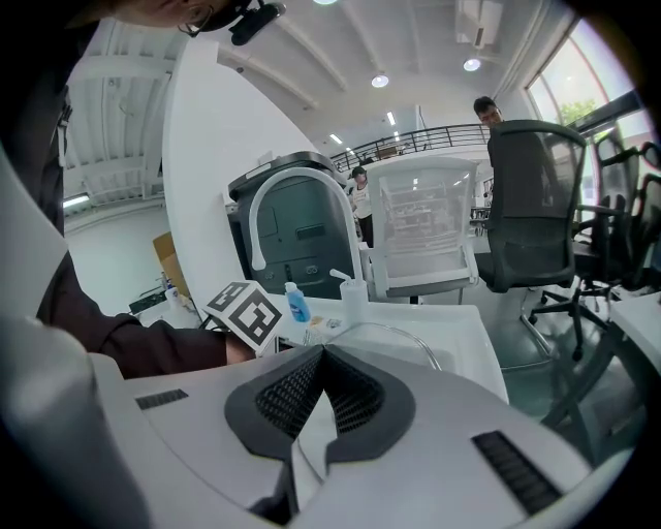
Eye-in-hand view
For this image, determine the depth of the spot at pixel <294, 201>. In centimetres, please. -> ~61.0 cm
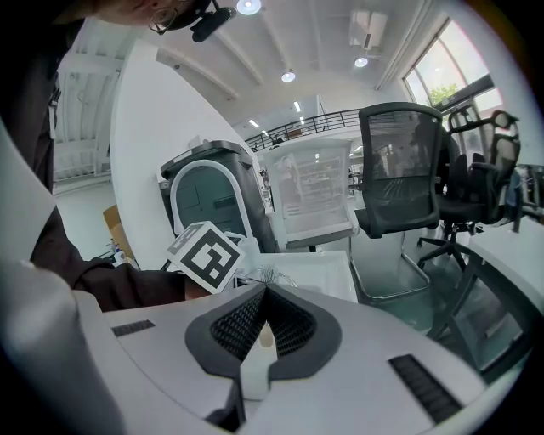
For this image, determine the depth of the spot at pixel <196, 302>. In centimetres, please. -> ~7.2 cm
